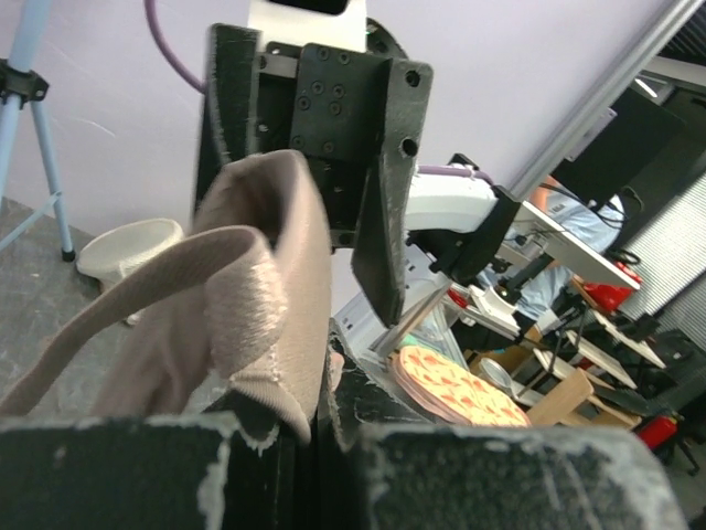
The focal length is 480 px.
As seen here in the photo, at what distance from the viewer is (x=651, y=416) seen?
3.184m

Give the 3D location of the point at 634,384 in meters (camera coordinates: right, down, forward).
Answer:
(1.784, 0.762, 3.154)

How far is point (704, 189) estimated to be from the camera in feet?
13.536

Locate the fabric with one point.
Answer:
(267, 276)

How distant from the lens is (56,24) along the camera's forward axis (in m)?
0.643

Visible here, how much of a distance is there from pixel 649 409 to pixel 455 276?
127.66 inches

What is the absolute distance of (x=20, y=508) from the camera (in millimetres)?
28

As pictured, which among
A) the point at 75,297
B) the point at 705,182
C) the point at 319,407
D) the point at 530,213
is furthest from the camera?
the point at 705,182

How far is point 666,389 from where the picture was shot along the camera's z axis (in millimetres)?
3311

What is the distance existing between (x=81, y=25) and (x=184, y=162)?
23.8 centimetres

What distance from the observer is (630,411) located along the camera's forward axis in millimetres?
3102

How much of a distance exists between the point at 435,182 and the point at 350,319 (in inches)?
8.55

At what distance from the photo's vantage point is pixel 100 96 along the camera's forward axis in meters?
0.700

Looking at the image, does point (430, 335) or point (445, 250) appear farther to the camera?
point (430, 335)

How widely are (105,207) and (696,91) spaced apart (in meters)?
5.007

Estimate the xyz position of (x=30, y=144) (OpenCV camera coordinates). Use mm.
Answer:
(-513, -192, 716)

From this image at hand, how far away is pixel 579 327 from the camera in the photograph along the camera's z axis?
9.911 feet

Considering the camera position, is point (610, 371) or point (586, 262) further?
point (610, 371)
